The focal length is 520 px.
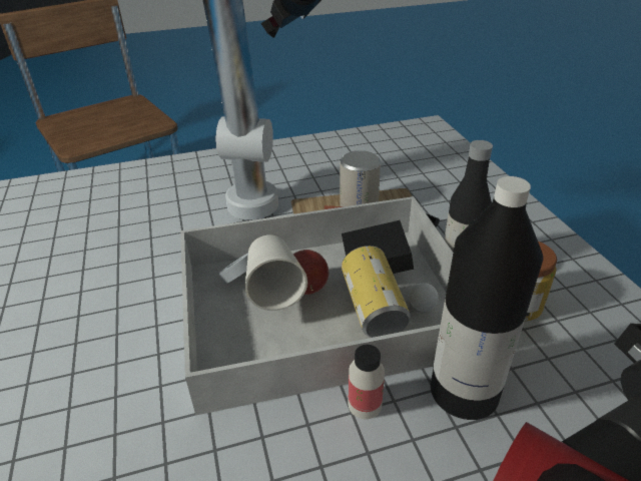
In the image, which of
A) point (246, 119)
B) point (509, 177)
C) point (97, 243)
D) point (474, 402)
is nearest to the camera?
point (509, 177)

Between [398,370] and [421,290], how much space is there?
13.0 centimetres

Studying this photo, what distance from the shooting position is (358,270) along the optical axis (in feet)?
2.354

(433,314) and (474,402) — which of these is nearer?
(474,402)

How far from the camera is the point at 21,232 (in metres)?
0.975

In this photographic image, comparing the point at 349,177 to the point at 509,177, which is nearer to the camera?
the point at 509,177

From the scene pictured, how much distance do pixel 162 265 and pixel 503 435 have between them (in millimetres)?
590

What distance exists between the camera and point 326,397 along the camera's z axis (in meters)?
0.673

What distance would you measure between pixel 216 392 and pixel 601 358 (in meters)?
0.519

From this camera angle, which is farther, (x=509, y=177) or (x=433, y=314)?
(x=433, y=314)

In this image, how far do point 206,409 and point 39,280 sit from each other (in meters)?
0.416

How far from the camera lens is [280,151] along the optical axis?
1.214 meters

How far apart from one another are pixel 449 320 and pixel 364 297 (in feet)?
0.453

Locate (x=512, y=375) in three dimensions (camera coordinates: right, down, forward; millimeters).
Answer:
(256, 180, 695)

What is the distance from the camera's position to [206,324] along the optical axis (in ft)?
2.545

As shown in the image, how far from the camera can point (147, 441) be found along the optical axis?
2.061ft

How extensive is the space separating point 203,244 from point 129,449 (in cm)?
34.4

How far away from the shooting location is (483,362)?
1.894ft

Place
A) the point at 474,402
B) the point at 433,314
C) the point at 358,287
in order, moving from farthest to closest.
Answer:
the point at 433,314 → the point at 358,287 → the point at 474,402

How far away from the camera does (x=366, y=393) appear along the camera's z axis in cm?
61.5

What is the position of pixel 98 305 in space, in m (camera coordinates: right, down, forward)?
(-0.348, 0.101, 0.817)

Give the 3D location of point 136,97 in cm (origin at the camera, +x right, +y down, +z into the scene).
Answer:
(-78.2, -60.7, 221.6)

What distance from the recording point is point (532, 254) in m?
0.505
